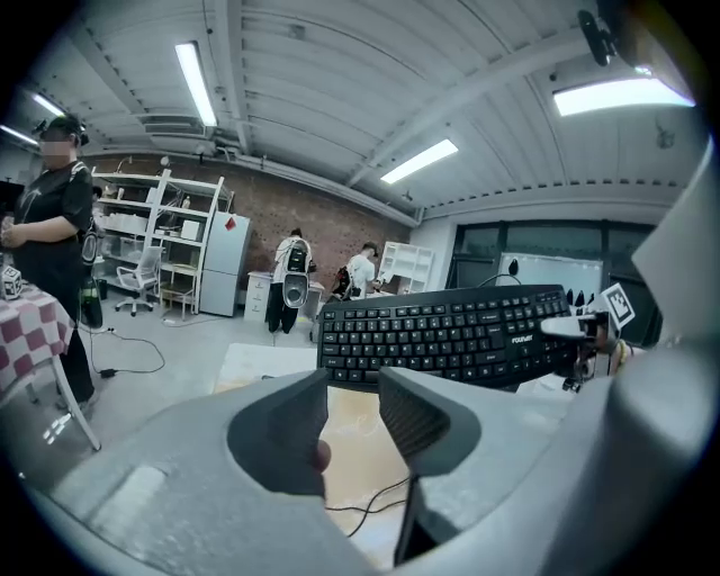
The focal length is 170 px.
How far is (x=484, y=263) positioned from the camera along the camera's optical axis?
2745 mm

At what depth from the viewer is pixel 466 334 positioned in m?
0.208

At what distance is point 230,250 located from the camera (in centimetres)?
211.2

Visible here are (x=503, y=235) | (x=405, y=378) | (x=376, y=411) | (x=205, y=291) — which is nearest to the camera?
(x=405, y=378)

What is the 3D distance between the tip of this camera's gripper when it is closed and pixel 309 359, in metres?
0.571

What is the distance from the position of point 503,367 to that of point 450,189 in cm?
336.5

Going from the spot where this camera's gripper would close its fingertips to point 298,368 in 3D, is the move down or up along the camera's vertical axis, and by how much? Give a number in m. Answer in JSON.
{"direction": "down", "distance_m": 0.230}

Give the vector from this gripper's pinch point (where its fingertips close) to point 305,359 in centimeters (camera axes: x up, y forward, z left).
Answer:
(-22.5, 47.8, 19.6)

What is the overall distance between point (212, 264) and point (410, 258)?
351.1 cm

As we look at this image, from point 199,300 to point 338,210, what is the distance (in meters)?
2.952

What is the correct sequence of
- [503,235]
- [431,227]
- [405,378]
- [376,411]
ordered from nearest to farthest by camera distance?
[405,378], [376,411], [503,235], [431,227]

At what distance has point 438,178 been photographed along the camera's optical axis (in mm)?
2381

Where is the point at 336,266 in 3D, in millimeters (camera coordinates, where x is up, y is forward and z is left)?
(392, 3516, 401)

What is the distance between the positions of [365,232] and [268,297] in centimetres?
238.2

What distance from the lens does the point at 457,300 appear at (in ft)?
0.760

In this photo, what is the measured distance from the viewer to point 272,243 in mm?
2906

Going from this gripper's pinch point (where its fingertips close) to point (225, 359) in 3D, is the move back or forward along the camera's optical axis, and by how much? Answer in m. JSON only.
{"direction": "forward", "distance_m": 0.320}

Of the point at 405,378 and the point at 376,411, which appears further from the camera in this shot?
the point at 376,411

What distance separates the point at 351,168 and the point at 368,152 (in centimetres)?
59.0

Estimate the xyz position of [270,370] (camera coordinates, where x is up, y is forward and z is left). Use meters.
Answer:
(-0.268, 0.464, 0.266)

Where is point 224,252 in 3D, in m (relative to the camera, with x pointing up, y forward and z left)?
(0.467, 2.081, 1.905)

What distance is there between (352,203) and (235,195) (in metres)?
2.294

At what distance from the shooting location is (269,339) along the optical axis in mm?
2100

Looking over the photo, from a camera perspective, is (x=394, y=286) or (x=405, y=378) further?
(x=394, y=286)

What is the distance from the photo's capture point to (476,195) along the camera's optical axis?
2445mm

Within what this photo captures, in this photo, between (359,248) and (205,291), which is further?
(359,248)

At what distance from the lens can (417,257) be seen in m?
3.352
